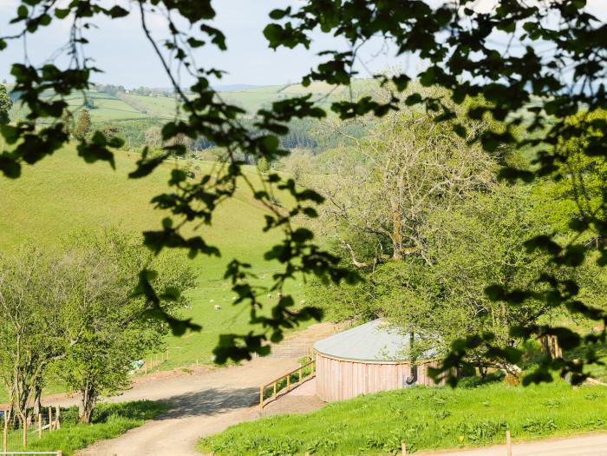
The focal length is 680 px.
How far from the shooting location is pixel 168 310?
34.0m

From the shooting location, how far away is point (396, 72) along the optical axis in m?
33.8

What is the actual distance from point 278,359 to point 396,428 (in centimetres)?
2514

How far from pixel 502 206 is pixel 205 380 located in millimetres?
24811

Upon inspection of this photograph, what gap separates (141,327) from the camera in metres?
31.3

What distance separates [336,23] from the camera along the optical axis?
19.8 feet

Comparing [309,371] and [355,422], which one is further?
[309,371]

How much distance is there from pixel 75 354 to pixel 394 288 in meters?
14.1

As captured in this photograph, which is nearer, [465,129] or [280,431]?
[465,129]

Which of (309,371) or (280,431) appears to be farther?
(309,371)

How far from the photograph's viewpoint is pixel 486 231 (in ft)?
80.0

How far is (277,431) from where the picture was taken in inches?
1001

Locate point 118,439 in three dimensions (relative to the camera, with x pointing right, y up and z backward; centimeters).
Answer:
(-771, -881, -2839)

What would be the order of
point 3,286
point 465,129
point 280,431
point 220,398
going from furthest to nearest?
point 220,398 > point 3,286 > point 280,431 > point 465,129

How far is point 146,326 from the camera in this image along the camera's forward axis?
31734 mm

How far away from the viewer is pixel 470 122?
1622 inches

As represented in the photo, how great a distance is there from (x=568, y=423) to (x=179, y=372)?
2944 centimetres

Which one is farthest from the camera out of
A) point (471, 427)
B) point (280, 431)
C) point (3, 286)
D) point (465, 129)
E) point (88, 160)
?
point (3, 286)

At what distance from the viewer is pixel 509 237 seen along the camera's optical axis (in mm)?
24297

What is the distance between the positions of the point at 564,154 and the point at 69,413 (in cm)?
3349

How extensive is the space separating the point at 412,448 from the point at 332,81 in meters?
17.2

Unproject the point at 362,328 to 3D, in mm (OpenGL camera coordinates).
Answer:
(2976, -5039, -34156)

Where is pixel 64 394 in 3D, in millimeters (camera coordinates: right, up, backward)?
(-14542, -10134, -41500)
